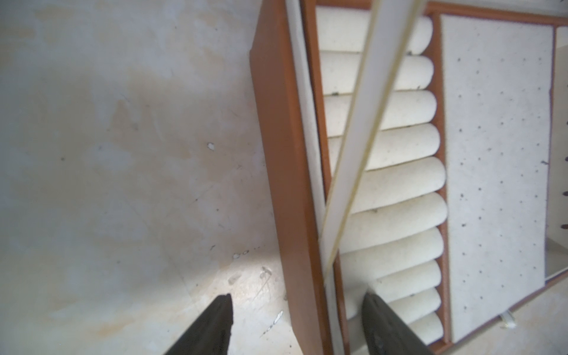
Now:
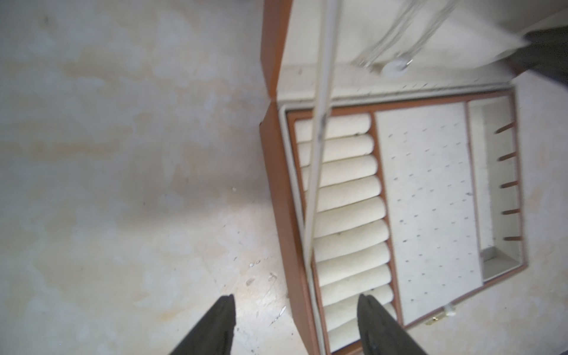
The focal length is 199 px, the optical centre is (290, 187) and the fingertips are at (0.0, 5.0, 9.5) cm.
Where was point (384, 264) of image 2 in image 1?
[434, 258]
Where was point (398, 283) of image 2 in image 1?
[449, 285]
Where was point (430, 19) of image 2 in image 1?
out of view
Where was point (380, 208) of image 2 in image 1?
[438, 174]
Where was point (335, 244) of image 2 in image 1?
[370, 226]
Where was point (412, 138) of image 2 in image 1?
[486, 70]
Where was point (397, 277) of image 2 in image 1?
[449, 276]
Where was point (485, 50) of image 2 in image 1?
out of view
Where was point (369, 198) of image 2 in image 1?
[423, 158]
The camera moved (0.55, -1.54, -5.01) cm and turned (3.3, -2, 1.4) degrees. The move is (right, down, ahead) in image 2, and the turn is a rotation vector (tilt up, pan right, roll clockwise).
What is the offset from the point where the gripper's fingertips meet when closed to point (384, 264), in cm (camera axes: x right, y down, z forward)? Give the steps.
Same point in image 1: (434, 258)
Lens distortion: small
Without the rotation = (434, 258) rotated by (-3.3, 2, -1.4) degrees = (450, 270)
Shift in x = 450 - 384 = 66 px
Pixels from centre = 450 - 290 = 160 px
Depth = (focal length * move right - pixels from centre * move ahead) / shift = (199 * 0.55 - 160 * (-5.01)) / 66 = (109.45 - (-801.6)) / 66 = 911.05 / 66 = 13.8 cm
Right of the camera: about 6.5 cm
Down from the camera: about 4.9 cm
Offset = (right, down, depth) - fingertips = (6.5, 4.9, 13.8) - (0.0, 5.0, 9.5) = (6.5, -0.1, 4.3) cm
Would the fingertips close on that exact spot? no
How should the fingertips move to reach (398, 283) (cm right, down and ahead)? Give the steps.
Same point in image 1: (449, 285)
Lens distortion: small
Without the rotation = (449, 285) rotated by (-3.3, 2, -1.4) degrees = (469, 299)
Shift in x = 469 - 398 = 71 px
Pixels from centre = 469 - 290 = 179 px
Depth = (focal length * move right - pixels from centre * move ahead) / shift = (199 * 0.55 - 179 * (-5.01)) / 71 = (109.45 - (-896.79)) / 71 = 1006.24 / 71 = 14.2 cm
Right of the camera: about 7.7 cm
Down from the camera: about 6.4 cm
Offset = (right, down, depth) - fingertips = (7.7, 6.4, 14.2) - (0.0, 5.0, 9.5) = (7.7, 1.4, 4.7) cm
Would the fingertips close on that exact spot? no
